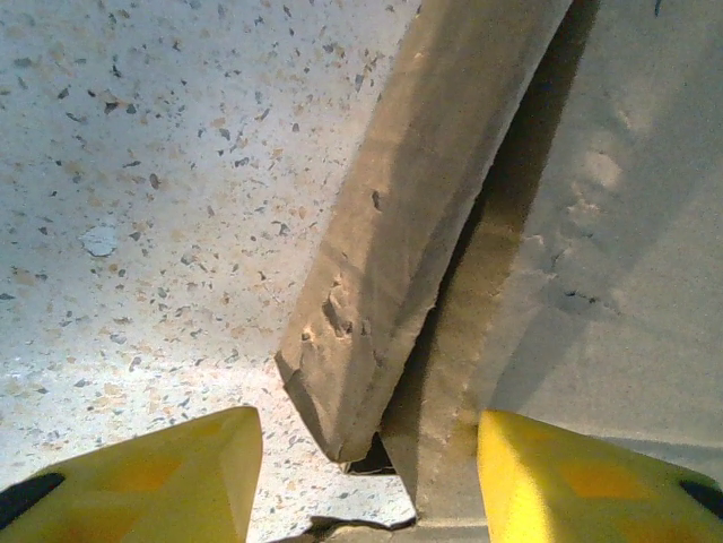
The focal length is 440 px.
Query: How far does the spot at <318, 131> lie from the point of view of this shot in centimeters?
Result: About 12.4 cm
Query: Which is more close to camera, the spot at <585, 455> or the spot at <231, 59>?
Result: The spot at <585, 455>
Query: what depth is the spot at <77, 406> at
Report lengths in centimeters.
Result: About 12.0 cm
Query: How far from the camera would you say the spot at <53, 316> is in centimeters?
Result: About 11.0 cm
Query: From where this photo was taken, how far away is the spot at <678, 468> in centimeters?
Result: About 6.6 cm
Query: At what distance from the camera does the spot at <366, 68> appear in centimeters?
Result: About 12.3 cm
